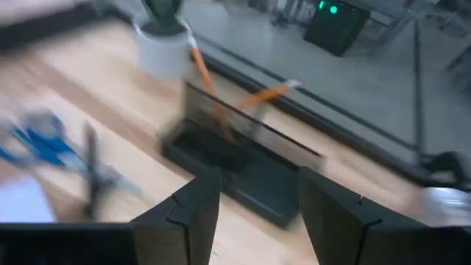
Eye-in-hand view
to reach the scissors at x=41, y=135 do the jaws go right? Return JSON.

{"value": false}

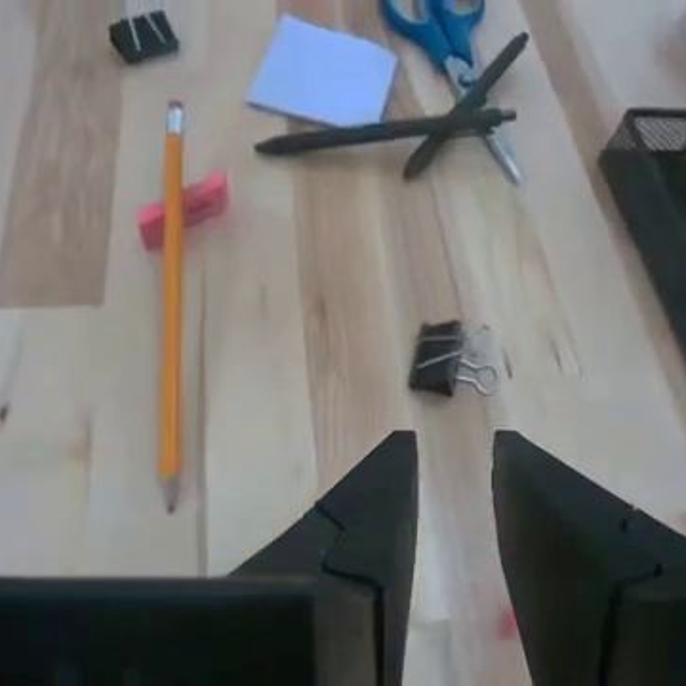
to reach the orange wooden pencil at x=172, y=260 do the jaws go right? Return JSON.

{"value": false}

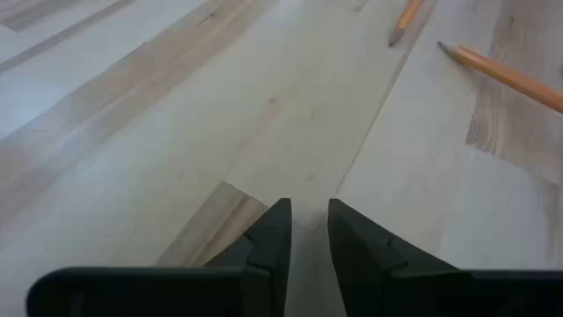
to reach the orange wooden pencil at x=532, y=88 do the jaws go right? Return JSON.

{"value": true}

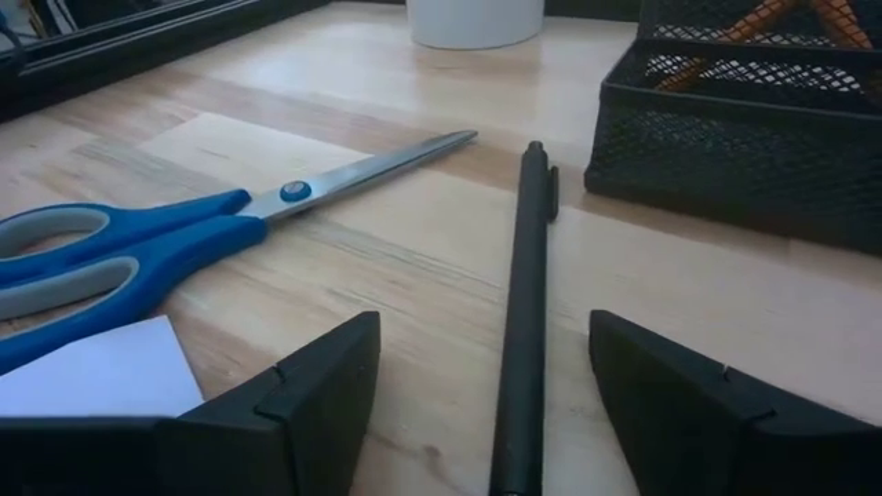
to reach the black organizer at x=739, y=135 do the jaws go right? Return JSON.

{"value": true}

